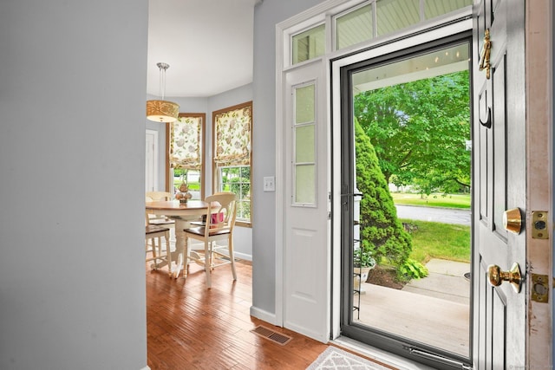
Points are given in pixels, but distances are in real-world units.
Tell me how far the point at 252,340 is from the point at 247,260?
2343 mm

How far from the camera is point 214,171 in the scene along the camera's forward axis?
5012 mm

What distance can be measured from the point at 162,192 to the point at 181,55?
6.85ft

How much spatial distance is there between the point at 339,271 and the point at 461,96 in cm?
195

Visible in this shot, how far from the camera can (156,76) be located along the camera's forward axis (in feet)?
13.8

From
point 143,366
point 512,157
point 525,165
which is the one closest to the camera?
point 525,165

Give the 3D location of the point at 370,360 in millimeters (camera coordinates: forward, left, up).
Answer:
(1827, -593, -1120)

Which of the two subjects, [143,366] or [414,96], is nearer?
[143,366]

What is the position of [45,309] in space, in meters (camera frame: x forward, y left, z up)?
(1.32, 1.07, -0.57)

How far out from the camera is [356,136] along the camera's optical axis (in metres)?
2.89

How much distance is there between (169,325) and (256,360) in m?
0.85

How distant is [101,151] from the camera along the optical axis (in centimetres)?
149

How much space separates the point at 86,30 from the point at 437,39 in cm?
194

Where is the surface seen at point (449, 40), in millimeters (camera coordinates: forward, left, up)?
(1678, -1006, 846)

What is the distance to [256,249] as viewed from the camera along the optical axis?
2.46 meters

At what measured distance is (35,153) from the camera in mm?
1297

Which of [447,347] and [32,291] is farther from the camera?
[447,347]

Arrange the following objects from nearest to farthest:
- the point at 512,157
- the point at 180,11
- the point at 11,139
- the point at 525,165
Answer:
the point at 525,165 < the point at 512,157 < the point at 11,139 < the point at 180,11

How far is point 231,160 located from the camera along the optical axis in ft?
15.4

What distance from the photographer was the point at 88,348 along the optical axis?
1442mm

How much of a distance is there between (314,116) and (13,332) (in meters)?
2.02

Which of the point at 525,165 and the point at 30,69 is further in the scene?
the point at 30,69

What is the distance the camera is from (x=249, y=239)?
448cm
